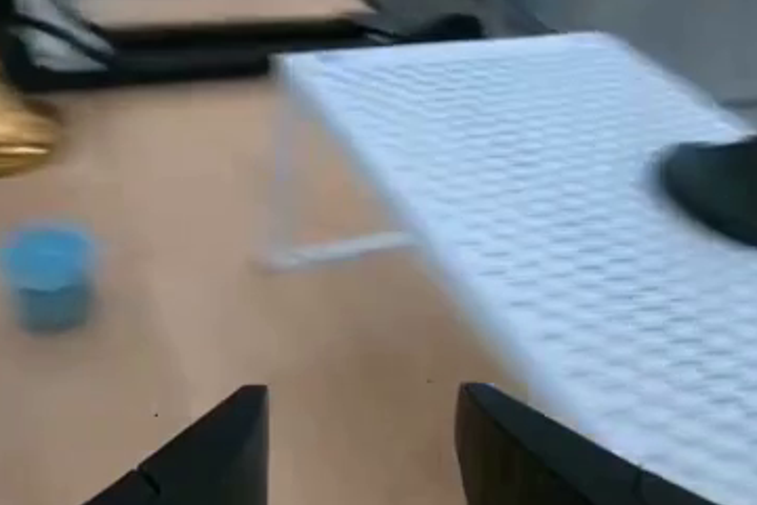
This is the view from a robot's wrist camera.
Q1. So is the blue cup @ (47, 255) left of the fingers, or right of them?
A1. For the blue cup @ (47, 255), it's left.

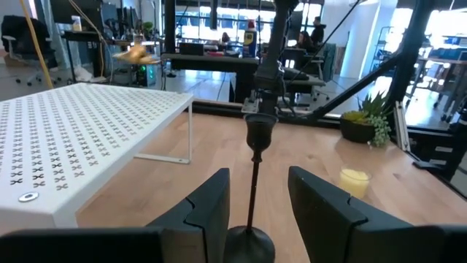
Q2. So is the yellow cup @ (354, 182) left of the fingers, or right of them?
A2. For the yellow cup @ (354, 182), it's right.

